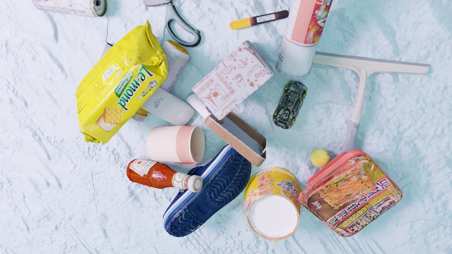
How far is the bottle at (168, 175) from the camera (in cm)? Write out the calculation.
Edges: (126, 168), (202, 186)
Physical span across the line of sight ≈ 17.3 cm
Apparent span = √((202 − 126)² + (186 − 168)²) = 78 px
Focal length ≈ 320 px
Depth = focal length × physical span ÷ apparent span = 320 × 17.3 ÷ 78 = 71.0 cm
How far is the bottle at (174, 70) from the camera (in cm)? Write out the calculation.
Edges: (173, 41), (141, 121)
Physical span across the line of sight ≈ 18.9 cm
Apparent span = √((173 − 141)² + (121 − 41)²) = 86 px
Depth = focal length × physical span ÷ apparent span = 320 × 18.9 ÷ 86 = 70.3 cm
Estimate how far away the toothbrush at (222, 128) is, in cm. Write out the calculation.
Edges: (189, 93), (265, 157)
Physical span across the line of sight ≈ 21.5 cm
Apparent span = √((265 − 189)² + (157 − 93)²) = 99 px
Depth = focal length × physical span ÷ apparent span = 320 × 21.5 ÷ 99 = 69.5 cm
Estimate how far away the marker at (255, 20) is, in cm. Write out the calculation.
Edges: (229, 26), (288, 13)
Physical span across the line of sight ≈ 12.6 cm
Apparent span = √((288 − 229)² + (26 − 13)²) = 60 px
Depth = focal length × physical span ÷ apparent span = 320 × 12.6 ÷ 60 = 67.2 cm
